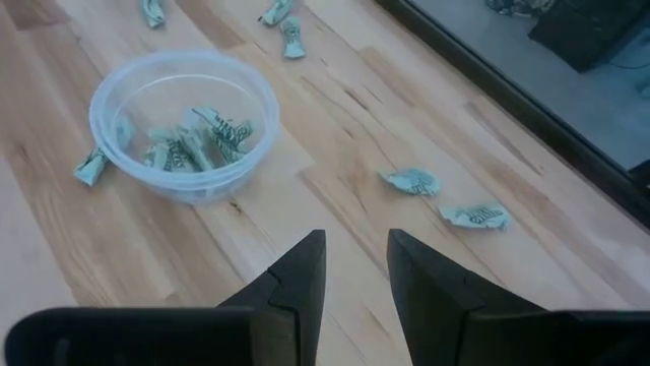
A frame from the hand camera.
- more distant: the point at (457,145) or the point at (507,233): The point at (457,145).
- distance from camera to the point at (183,320): 3.5 cm.
- the point at (125,204) distance from viewpoint: 21.2 cm.
